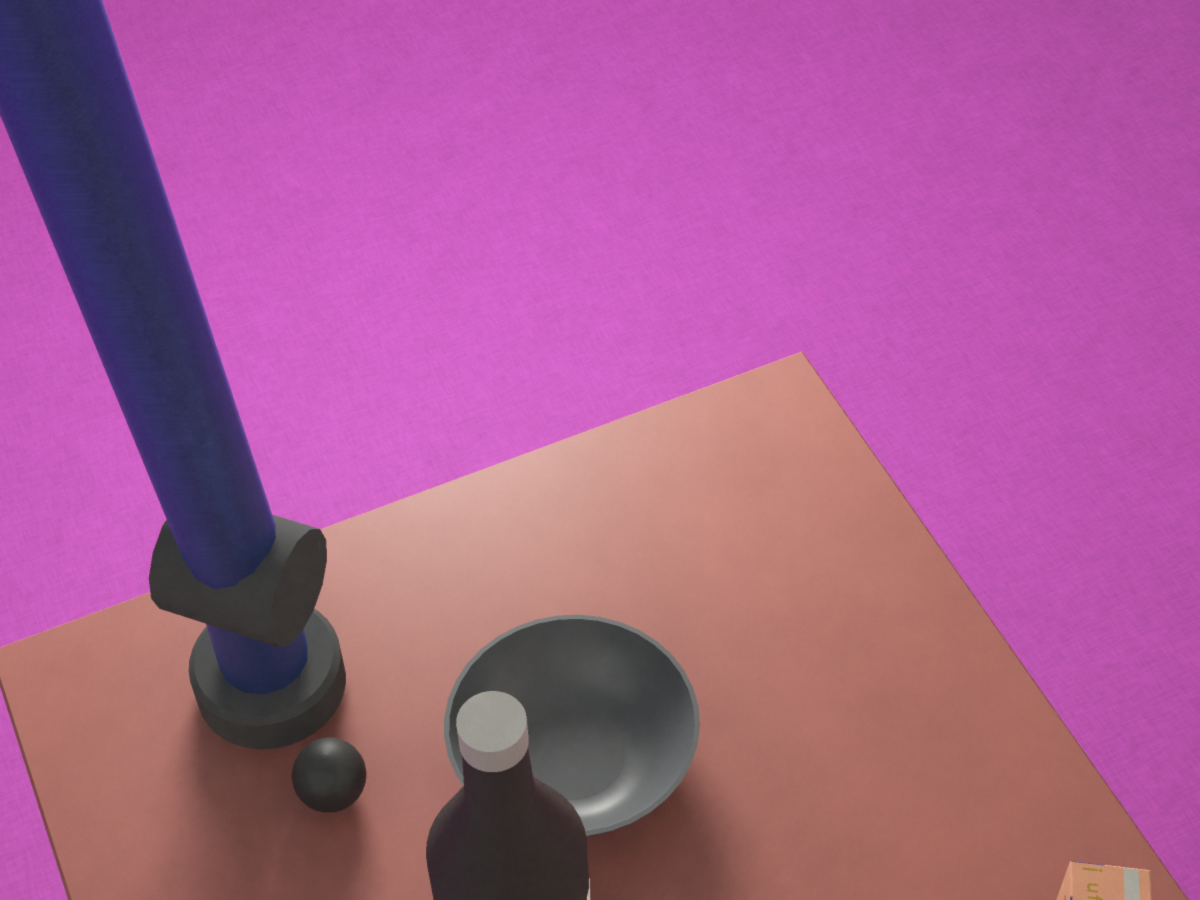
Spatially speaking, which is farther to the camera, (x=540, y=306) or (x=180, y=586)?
(x=540, y=306)

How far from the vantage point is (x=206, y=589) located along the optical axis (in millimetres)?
1089

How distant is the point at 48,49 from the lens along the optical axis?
0.761 metres

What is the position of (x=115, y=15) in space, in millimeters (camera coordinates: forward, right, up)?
(2781, -673, 604)

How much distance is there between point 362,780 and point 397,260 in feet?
4.591

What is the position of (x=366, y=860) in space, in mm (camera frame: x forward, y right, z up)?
(1143, -133, -234)

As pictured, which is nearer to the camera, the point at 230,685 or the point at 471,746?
the point at 471,746

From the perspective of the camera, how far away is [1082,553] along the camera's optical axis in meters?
2.179

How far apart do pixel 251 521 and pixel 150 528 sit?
1216 mm

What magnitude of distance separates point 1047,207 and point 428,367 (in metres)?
0.805

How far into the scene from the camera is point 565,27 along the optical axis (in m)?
2.746

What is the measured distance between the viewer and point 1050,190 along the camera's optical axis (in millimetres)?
2530

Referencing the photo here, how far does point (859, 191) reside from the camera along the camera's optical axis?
2.536 metres

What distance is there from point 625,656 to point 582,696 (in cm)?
3.6

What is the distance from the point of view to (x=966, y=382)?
2335mm

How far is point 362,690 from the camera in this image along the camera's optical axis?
121.4 centimetres
